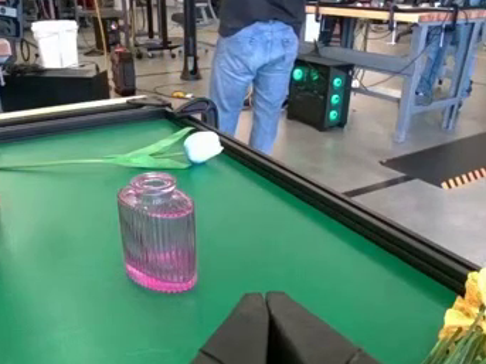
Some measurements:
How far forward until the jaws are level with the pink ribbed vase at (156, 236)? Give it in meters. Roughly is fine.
0.22
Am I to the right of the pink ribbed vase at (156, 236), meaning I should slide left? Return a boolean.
true
